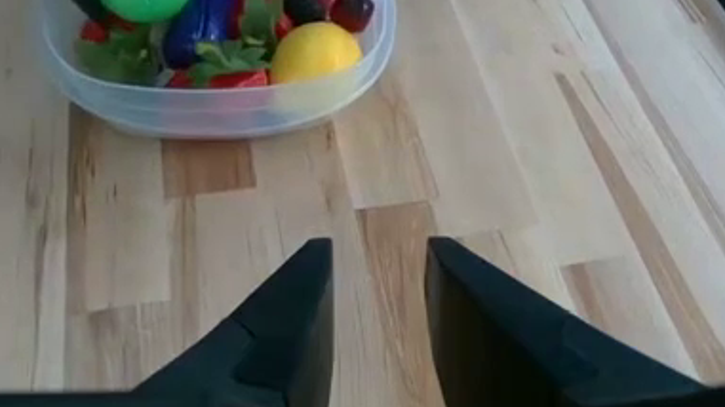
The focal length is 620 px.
Operator: farther from camera: the surface at (305, 358) or the surface at (189, 238)?
(a) the surface at (189, 238) (b) the surface at (305, 358)
Robot: a
Operator: How far away does the surface at (33, 33) sit from the point where this was shot?
(a) 14.7 centimetres (b) 69.8 centimetres (c) 151.9 centimetres (d) 32.0 centimetres
Robot: d
Operator: Quick one: depth of the surface at (467, 187)?
(a) 16.5 centimetres (b) 31.5 centimetres
Robot: b
Operator: For this photo, is the surface at (423, 77) or the surface at (453, 288) closer to the camera?
(a) the surface at (423, 77) (b) the surface at (453, 288)
Robot: b
Operator: Distance of the surface at (522, 406) from the lens?
(a) 6.8 centimetres (b) 14.5 centimetres
Robot: a
